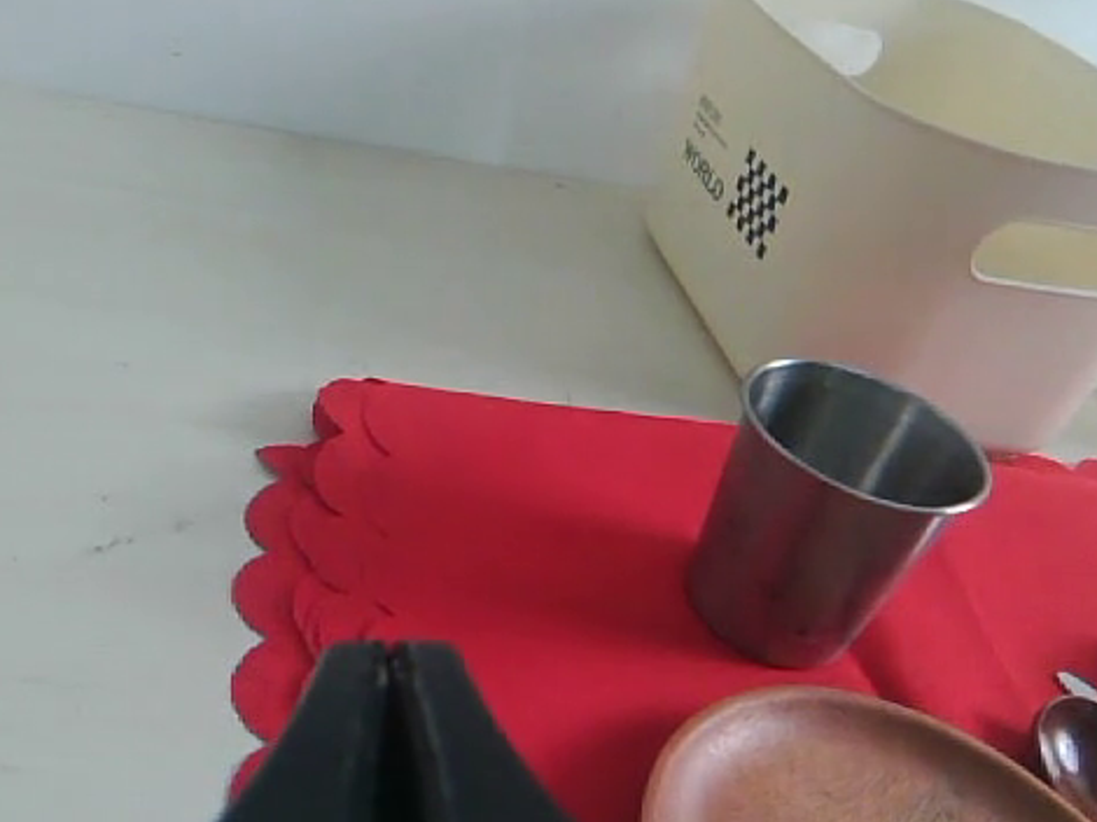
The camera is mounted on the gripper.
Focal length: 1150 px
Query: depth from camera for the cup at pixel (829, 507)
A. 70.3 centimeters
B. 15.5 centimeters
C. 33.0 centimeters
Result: C
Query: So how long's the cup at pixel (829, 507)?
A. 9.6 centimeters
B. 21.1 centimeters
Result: A
